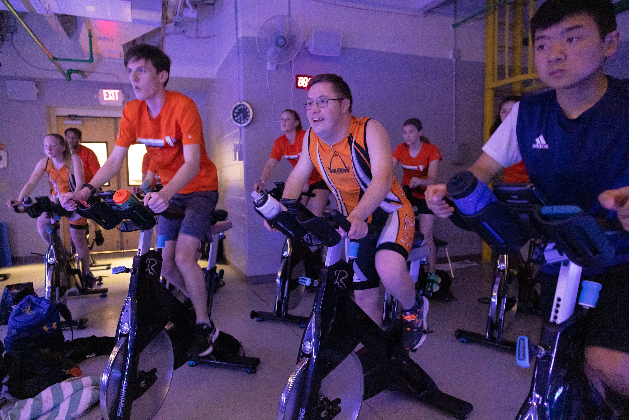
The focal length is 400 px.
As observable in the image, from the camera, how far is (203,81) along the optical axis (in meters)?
5.84

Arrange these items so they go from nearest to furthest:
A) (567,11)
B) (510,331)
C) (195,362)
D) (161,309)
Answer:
1. (567,11)
2. (161,309)
3. (195,362)
4. (510,331)

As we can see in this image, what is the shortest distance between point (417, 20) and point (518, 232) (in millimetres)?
4883

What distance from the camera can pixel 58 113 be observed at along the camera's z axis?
6094 mm

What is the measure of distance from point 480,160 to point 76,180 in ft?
12.1

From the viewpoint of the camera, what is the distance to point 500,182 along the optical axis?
93 centimetres

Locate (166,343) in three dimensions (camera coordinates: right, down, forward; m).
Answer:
(-0.69, 0.62, 1.87)

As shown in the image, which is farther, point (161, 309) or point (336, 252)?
point (161, 309)

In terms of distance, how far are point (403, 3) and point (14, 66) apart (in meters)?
5.31

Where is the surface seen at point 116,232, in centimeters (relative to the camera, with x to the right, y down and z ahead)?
(-331, 38, 668)

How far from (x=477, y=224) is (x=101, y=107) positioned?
6529mm

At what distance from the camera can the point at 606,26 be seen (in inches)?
42.0

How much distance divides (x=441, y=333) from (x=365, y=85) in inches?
122

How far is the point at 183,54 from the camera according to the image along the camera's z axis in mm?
5520

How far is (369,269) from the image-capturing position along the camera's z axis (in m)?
1.93

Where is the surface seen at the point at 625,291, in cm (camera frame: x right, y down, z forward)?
(83, 22, 107)

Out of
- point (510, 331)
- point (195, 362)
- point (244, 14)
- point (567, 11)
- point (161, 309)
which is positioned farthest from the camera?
point (244, 14)

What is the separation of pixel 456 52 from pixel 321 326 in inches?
196

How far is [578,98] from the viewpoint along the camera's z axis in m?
1.15

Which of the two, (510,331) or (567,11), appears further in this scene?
(510,331)

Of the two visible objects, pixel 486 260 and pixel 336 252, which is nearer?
pixel 336 252

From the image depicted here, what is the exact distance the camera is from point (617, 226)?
2.89ft

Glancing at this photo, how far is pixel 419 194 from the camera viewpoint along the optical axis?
12.8 feet
